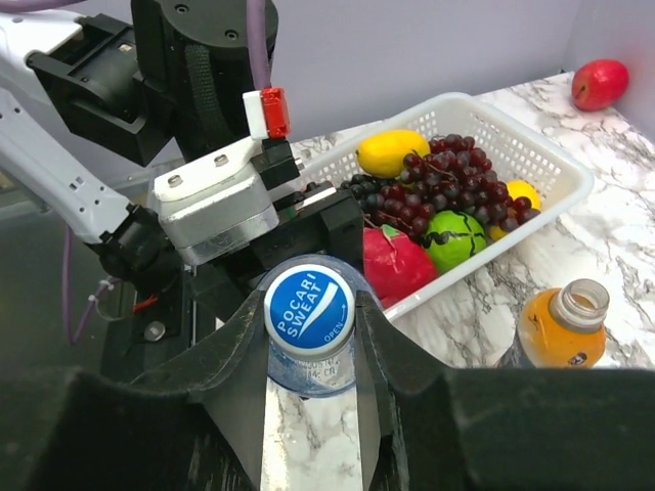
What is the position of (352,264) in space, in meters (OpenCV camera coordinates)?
(0.013, 0.010, 0.232)

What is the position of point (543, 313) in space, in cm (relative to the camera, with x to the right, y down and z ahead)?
(15.7, 4.8, 29.3)

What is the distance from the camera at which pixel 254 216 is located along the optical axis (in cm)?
16.1

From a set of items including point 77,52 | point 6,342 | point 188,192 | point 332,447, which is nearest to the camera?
point 188,192

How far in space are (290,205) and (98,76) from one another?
0.150 m

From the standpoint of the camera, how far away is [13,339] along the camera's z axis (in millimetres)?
600

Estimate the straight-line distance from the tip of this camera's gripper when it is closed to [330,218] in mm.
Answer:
66

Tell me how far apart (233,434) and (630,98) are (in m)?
0.804

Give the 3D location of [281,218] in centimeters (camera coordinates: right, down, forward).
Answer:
(-2.4, -1.4, 19.9)

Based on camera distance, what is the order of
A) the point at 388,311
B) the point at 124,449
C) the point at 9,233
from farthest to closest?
the point at 9,233
the point at 388,311
the point at 124,449

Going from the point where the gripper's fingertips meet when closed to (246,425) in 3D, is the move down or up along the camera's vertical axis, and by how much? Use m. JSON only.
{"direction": "down", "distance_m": 0.024}

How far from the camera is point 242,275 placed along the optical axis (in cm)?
21.0

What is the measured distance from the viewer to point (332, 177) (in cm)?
58.1

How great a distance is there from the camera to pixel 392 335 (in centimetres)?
9.8

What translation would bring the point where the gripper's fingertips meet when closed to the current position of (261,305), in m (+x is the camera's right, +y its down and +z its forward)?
(-0.016, -0.001, -0.021)

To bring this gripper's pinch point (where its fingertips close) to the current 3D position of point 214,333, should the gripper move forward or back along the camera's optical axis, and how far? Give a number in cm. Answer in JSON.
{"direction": "back", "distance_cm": 4.8}

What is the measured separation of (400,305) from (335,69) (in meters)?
0.487

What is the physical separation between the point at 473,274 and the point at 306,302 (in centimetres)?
45.2

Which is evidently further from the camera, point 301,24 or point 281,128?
point 301,24

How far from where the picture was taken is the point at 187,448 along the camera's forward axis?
0.061m

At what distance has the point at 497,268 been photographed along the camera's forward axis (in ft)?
1.751

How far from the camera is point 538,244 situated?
54.4 centimetres

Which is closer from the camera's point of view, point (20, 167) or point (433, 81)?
point (20, 167)

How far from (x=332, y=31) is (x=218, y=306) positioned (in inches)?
23.55

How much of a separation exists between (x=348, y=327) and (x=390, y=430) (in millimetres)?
66

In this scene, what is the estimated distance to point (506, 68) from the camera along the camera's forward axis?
2.533 ft

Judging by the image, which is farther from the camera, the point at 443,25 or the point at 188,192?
the point at 443,25
